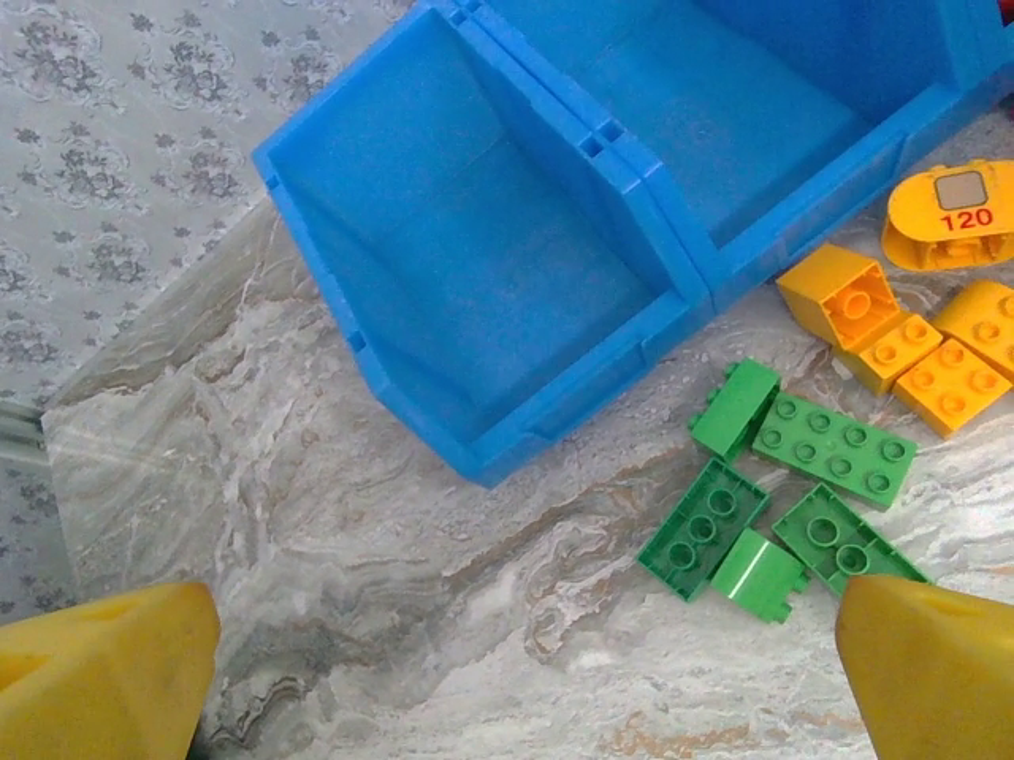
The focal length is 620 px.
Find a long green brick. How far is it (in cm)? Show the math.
Location: (726, 426)
Edges: (708, 449), (764, 367)
Size in pixels = √((764 − 708)² + (449 − 367)²) = 99 px
True size ≈ 4.8 cm
Depth = focal length × true size ÷ size in pixels = 620 × 4.8 ÷ 99 = 30.1 cm
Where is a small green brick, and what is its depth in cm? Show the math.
Location: (821, 531)
Edges: (826, 582), (874, 529)
Size in pixels = √((874 − 826)² + (582 − 529)²) = 72 px
True size ≈ 3.2 cm
Depth = focal length × true size ÷ size in pixels = 620 × 3.2 ÷ 72 = 27.6 cm
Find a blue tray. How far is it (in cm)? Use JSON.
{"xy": [504, 276], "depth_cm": 41.1}
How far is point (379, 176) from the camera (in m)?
0.426
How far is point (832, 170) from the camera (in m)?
0.292
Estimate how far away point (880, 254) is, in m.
0.325
